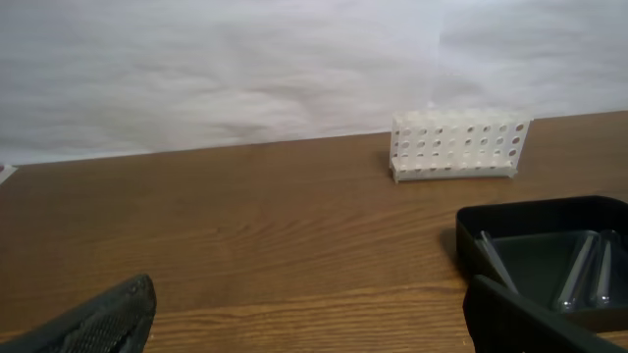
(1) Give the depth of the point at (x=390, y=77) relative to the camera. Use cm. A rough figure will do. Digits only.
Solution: 59
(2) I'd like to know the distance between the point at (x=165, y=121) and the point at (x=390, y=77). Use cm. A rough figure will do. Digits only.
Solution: 43
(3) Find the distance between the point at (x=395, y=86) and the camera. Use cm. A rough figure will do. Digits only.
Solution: 60
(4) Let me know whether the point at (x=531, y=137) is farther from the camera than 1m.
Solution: nope
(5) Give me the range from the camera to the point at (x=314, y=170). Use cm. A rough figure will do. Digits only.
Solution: 53
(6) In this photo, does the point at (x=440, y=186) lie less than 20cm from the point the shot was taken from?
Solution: nope
